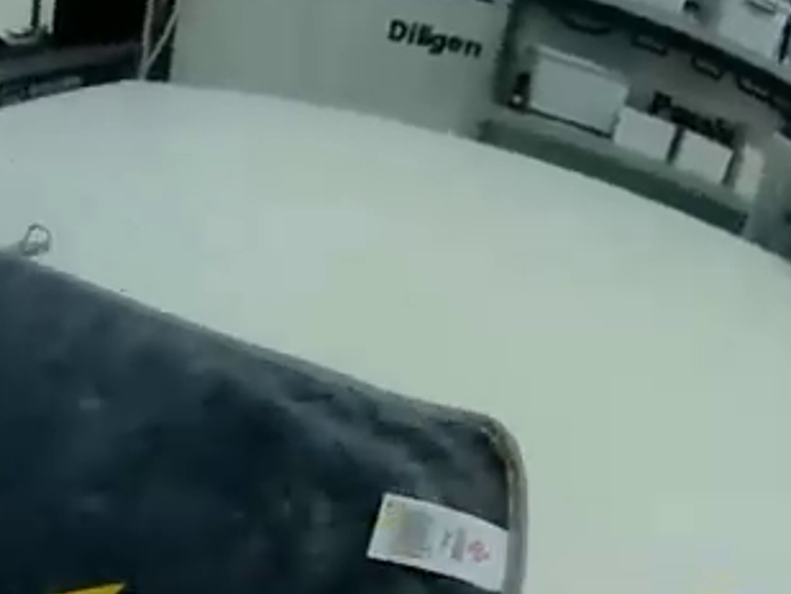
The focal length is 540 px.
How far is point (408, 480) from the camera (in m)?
0.220
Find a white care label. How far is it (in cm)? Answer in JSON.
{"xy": [439, 538], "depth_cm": 19.6}
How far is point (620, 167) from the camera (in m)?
2.250
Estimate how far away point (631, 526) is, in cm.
22.7
